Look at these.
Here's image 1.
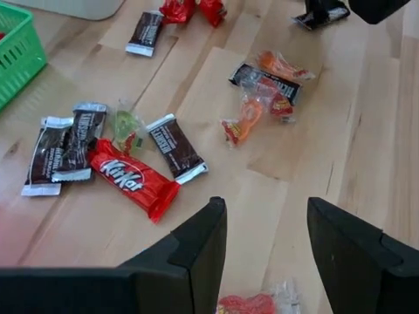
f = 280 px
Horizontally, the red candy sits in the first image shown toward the left.
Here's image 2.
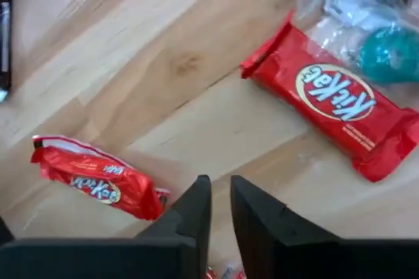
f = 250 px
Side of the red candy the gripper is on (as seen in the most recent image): left
